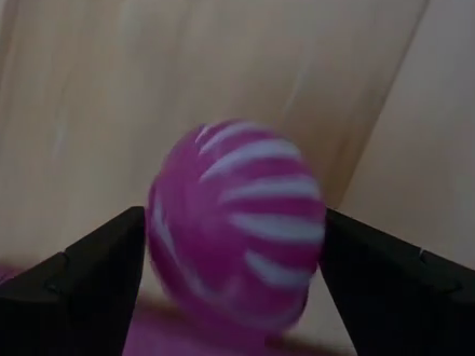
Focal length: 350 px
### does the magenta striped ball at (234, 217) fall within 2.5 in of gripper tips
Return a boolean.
True

